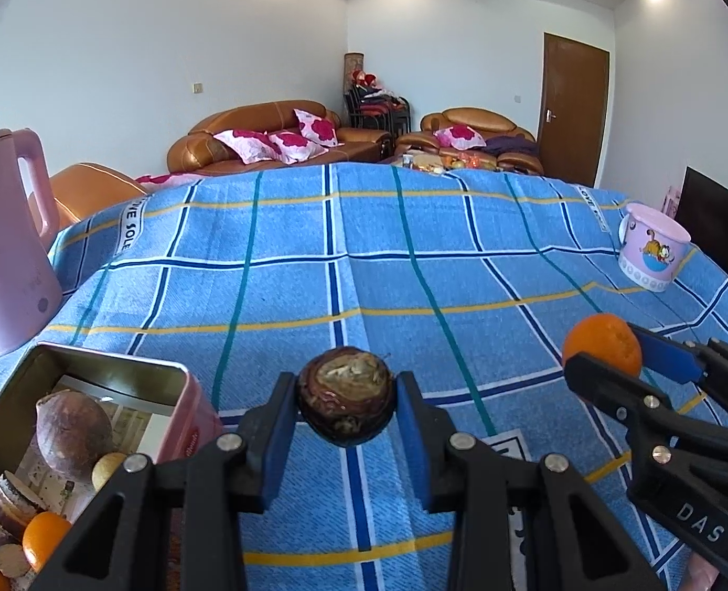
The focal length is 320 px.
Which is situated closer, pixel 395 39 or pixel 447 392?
pixel 447 392

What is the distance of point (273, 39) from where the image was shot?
7.727 feet

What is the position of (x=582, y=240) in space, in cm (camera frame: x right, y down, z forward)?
(28.9, -7.2, 34.7)

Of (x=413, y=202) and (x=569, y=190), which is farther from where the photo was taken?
(x=569, y=190)

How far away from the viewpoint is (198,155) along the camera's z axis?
6.095 ft

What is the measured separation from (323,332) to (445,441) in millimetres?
149

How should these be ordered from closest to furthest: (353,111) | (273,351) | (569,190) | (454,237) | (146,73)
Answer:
(273,351)
(454,237)
(569,190)
(146,73)
(353,111)

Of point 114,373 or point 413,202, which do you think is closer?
point 114,373

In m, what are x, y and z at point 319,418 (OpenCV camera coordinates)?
(-0.015, 0.041, 0.102)

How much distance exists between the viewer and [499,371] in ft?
0.63

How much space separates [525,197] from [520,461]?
1.221ft

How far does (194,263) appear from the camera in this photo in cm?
26.6

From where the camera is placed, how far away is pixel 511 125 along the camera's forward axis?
3.04 metres

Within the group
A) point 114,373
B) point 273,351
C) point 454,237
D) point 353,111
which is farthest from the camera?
point 353,111

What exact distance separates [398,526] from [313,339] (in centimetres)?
13.2

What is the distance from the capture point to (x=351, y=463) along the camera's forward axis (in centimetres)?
14.3

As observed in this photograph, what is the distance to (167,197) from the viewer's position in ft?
1.00

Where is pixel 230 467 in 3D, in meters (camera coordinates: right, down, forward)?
(-0.033, 0.043, 0.067)

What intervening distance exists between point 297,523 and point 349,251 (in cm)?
23.2

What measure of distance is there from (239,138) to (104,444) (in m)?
2.25

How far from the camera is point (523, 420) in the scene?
0.529ft

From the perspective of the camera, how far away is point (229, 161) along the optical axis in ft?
6.38

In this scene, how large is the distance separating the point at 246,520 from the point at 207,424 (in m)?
0.05
